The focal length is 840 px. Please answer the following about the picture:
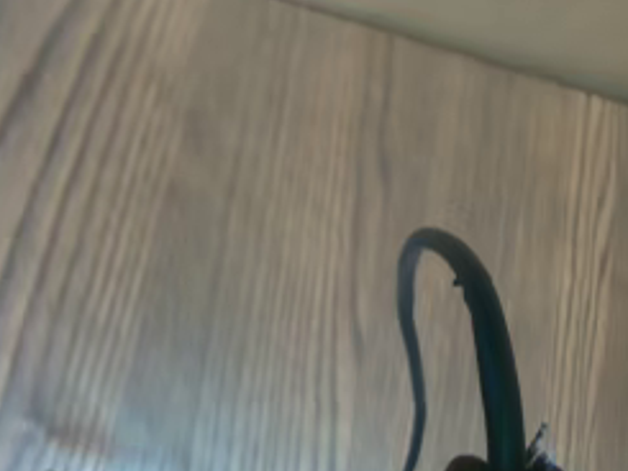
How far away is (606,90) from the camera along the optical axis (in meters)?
0.553

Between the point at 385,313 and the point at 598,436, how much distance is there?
0.165 metres

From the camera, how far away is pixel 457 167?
0.519m

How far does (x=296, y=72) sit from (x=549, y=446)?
277 millimetres

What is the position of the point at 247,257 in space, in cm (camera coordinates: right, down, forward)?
(-3.4, 1.2, 48.2)

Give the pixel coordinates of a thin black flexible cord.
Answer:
(483, 300)

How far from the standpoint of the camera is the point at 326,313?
1.601 ft

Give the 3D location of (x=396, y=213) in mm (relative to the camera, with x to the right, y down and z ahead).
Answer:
(50, -13, 506)

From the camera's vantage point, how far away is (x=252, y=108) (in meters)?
0.494

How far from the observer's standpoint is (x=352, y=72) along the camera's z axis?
20.12 inches

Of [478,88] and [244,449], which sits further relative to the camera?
[478,88]

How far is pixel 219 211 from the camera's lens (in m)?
0.482

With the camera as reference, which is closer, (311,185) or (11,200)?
(11,200)

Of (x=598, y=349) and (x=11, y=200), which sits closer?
(x=11, y=200)

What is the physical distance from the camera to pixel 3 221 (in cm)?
45.7

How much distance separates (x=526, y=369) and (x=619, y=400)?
0.072 metres

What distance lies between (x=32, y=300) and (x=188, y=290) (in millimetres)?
73

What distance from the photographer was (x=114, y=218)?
1.539ft
